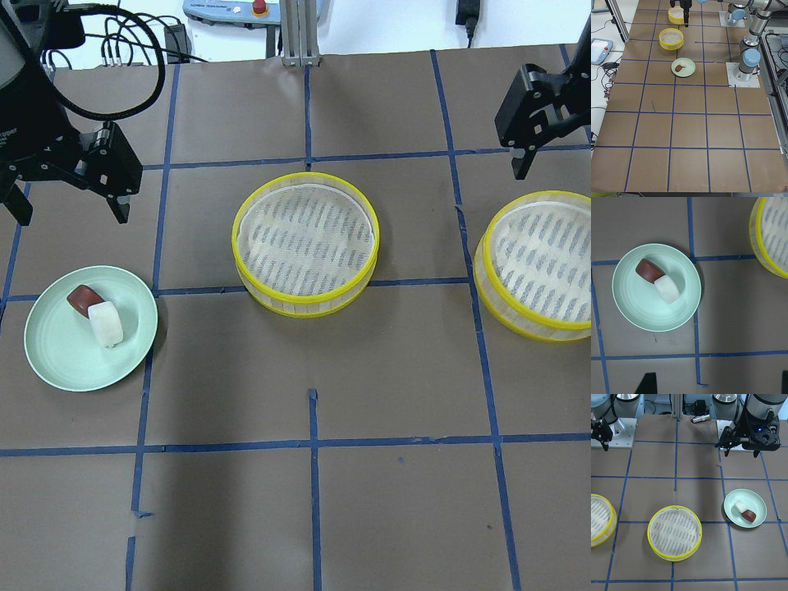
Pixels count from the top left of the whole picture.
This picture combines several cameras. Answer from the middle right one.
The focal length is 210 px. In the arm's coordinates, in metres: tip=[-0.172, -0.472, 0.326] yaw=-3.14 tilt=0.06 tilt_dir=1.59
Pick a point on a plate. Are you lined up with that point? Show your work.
Plate: pixel (639, 313)
Going straight down, the gripper lands at: (708, 304)
Error right in the image ~ -0.162 m
Error up in the image ~ -0.018 m
Image right, in the arm's axes = (cos(yaw), sin(yaw)) = (cos(-3.14), sin(-3.14)) = (-1.000, -0.002)
Image up, in the arm's axes = (-sin(yaw), cos(yaw)) = (0.002, -1.000)
Move = error right * image right + error up * image up = -0.162 * (-1.000, -0.002) + (-0.018) * (0.002, -1.000) = (0.162, 0.018) m
Target = tip + move = (-0.172, -0.472) + (0.162, 0.018) = (-0.010, -0.454) m
Length of the move = sqrt(0.162**2 + 0.018**2) = 0.163 m
Lined up (within 0.02 m)? 0.163 >= 0.02, so no
